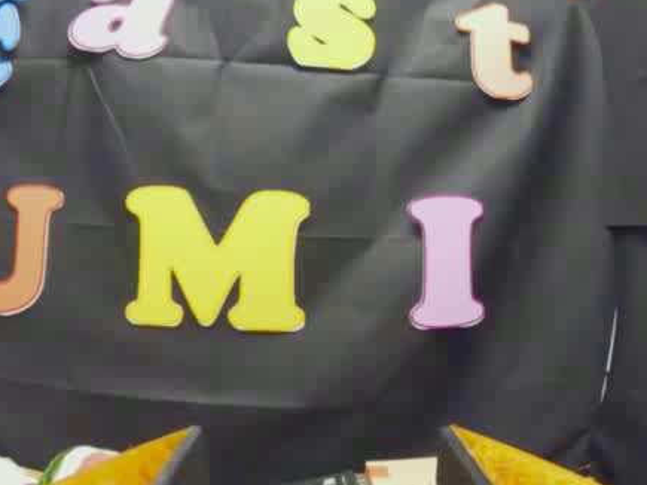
[request] Pixel <326, 197> — depth?
A) 0.93 metres B) 2.75 metres C) 1.60 metres
[reply] A
[request] I want to know how far pixel <457, 268> is from the camera.
A) 1.37 metres B) 0.64 metres C) 0.93 metres
[reply] C
[request] What's the depth to pixel <646, 194>?
A) 0.83 metres B) 1.57 metres C) 2.96 metres
[reply] A
[request] Using depth, how far is pixel <473, 414> from pixel <326, 197>?
A) 1.12 metres B) 2.08 metres C) 0.61 metres D) 3.85 metres
[reply] C
[request] Please tell me the depth of pixel <473, 414> as seen from the camera.
A) 2.20 metres B) 1.42 metres C) 3.39 metres D) 0.92 metres
[reply] D
[request] Estimate the distance between the camera and pixel <286, 228>.
A) 0.48 metres B) 0.92 metres
[reply] B
[request] distance camera pixel <625, 240>
A) 0.55 metres B) 0.89 metres C) 0.34 metres D) 0.21 metres
[reply] B
